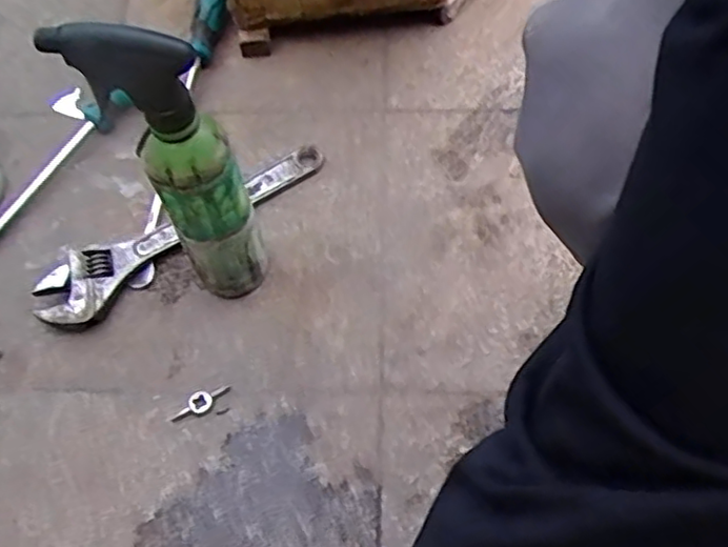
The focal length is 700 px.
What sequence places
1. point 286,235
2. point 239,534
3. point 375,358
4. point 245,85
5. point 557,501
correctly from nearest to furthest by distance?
1. point 557,501
2. point 239,534
3. point 375,358
4. point 286,235
5. point 245,85

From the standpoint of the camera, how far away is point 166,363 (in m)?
0.58

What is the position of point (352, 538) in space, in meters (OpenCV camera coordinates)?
(-0.008, 0.193, 0.510)

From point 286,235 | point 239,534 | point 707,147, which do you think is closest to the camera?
point 707,147

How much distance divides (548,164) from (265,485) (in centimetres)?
36.0

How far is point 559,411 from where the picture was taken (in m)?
0.23

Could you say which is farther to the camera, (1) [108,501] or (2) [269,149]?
(2) [269,149]

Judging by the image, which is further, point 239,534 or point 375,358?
point 375,358

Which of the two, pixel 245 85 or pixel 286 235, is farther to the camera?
pixel 245 85

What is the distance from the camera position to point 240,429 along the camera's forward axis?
0.55m

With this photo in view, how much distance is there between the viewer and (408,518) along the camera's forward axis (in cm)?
51.6

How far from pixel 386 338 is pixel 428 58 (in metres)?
0.33

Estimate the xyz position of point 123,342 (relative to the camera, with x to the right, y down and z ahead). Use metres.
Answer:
(-0.202, 0.058, 0.587)

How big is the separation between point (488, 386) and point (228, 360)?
21.6cm

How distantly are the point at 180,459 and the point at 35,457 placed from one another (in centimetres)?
11.5

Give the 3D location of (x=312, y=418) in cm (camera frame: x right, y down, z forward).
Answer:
(-4.0, 11.5, 55.5)

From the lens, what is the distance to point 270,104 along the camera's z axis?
71.4 cm

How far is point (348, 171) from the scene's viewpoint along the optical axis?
0.67m

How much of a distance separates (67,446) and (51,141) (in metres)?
0.33

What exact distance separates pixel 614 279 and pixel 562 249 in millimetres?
436

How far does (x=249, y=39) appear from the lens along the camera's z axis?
28.78 inches

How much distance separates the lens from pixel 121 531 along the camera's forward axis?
516mm

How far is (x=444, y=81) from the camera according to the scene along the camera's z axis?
73.2cm
